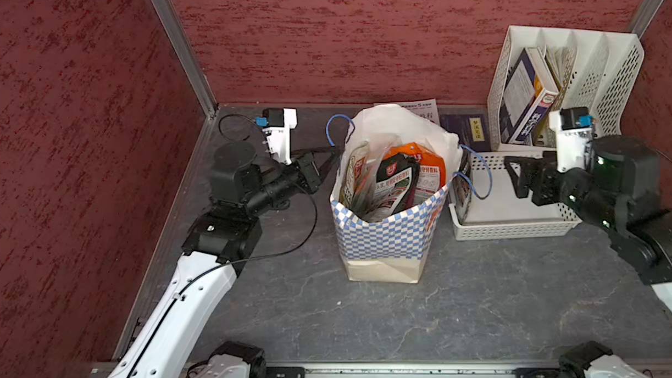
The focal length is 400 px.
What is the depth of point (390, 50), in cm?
110.8
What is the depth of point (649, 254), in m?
0.437
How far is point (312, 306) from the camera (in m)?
0.858
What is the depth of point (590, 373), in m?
0.631
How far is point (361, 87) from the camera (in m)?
1.215
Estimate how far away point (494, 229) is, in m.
0.922
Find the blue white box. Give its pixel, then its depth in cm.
(531, 89), 98.6 cm
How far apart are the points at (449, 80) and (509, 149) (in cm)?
28.0
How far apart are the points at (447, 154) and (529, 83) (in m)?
0.312
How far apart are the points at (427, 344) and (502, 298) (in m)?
0.194
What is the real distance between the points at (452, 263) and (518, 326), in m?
0.184
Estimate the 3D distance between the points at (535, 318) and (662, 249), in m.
0.494
